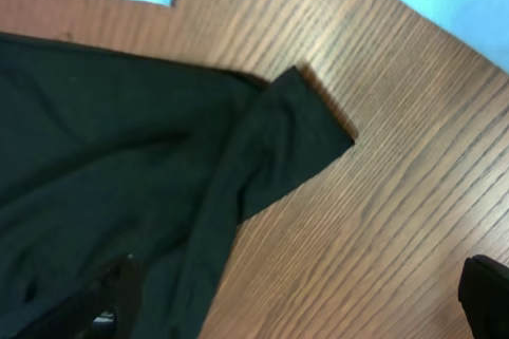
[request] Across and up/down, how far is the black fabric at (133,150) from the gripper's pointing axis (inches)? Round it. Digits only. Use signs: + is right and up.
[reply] -6, -2
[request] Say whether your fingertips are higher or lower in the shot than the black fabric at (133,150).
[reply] lower
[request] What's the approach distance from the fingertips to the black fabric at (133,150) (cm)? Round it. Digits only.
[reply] 20
